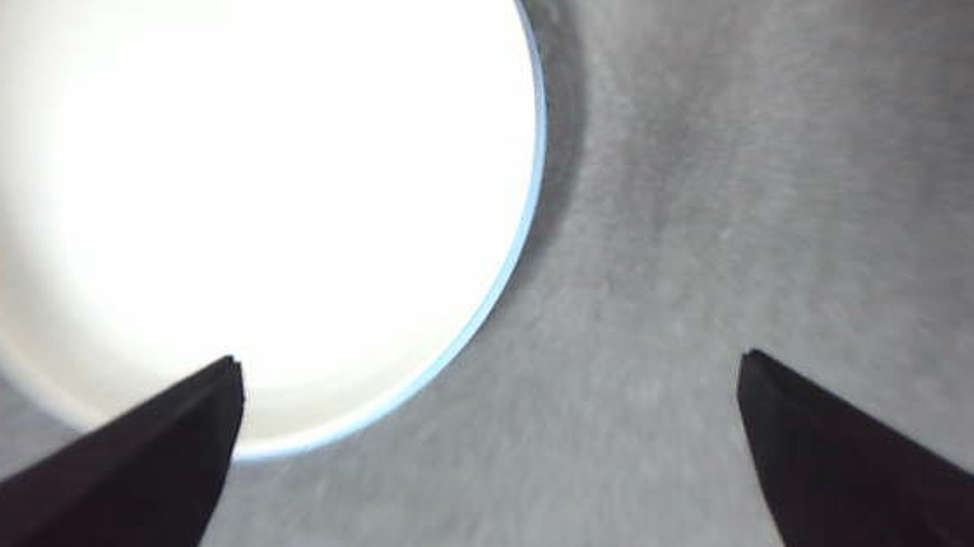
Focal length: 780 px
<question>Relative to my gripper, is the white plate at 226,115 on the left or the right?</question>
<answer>left</answer>
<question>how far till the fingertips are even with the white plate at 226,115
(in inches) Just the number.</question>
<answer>6.4</answer>
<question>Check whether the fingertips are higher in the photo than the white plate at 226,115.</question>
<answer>no</answer>
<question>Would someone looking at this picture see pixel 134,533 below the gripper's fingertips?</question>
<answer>yes</answer>
